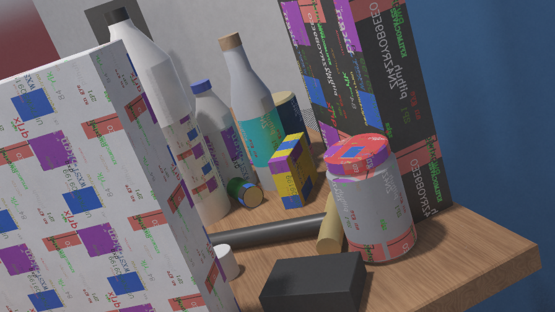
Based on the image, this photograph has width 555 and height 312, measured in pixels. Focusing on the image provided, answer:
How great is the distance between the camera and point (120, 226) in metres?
0.41

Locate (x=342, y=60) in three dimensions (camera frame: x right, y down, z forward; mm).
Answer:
(68, -100, 535)

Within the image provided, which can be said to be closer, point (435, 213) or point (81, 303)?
point (81, 303)

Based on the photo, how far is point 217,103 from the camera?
2.468 feet

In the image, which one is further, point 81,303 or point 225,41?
point 225,41

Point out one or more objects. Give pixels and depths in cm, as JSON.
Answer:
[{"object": "bottle", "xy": [221, 135], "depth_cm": 75.4}, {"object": "battery", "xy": [245, 192], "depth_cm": 70.7}, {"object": "box", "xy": [293, 171], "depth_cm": 66.4}]

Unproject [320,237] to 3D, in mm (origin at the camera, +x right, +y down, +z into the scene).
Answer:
(46, 86, 538)

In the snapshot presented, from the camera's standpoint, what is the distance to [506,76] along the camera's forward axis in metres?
0.79

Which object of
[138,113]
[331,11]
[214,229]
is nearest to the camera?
[138,113]

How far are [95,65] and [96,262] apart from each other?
0.558 ft

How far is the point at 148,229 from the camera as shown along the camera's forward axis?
16.03 inches

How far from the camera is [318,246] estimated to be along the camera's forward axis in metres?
0.54

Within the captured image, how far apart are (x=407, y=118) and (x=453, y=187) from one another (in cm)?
63.0

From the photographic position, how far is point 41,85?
369 millimetres

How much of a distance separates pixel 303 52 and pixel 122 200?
330 millimetres

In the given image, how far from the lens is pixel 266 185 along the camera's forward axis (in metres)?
0.76

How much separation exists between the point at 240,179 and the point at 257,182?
0.06 metres

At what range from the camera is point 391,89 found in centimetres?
49.9
